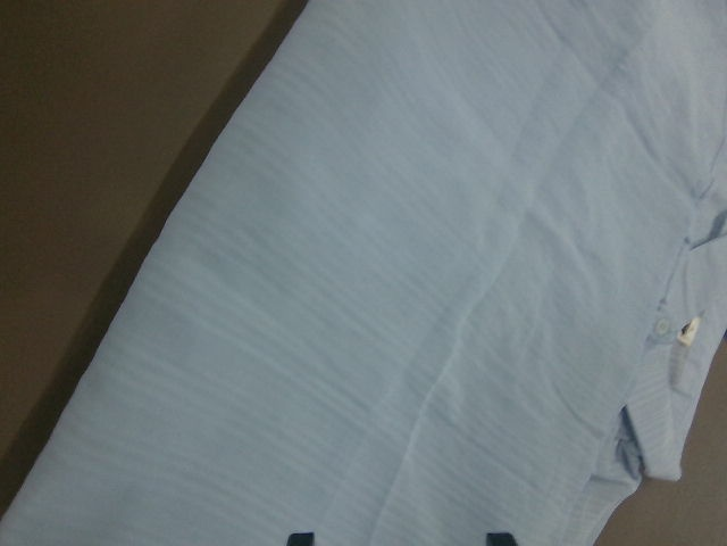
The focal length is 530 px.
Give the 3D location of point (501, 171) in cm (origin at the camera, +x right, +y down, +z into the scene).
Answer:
(8.1, -6.1, 31.0)

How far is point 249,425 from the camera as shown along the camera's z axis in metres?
0.243

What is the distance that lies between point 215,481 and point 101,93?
170 mm

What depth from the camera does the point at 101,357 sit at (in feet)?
0.698

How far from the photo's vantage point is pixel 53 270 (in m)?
0.202

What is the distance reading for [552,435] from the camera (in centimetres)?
34.6

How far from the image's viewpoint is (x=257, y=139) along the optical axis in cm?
23.6

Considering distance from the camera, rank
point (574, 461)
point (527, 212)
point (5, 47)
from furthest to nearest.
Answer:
1. point (574, 461)
2. point (527, 212)
3. point (5, 47)

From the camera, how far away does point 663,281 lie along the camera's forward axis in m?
0.380

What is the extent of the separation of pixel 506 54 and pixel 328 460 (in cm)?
24.4

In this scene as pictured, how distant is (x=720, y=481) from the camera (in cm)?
46.5

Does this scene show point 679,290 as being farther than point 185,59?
Yes

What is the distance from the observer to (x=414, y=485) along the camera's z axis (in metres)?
0.296

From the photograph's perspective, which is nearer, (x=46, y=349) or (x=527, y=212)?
(x=46, y=349)

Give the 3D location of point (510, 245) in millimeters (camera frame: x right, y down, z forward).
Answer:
(88, -19, 317)

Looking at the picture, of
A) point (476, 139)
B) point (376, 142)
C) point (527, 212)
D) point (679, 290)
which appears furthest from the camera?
point (679, 290)

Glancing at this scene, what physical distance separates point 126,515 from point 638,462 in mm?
353

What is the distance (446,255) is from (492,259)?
0.113ft

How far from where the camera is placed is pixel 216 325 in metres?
0.233

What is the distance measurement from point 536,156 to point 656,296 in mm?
148

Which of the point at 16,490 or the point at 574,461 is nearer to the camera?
the point at 16,490

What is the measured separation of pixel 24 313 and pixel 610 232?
340 millimetres

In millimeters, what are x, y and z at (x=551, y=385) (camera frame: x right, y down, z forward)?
(121, 71, 343)
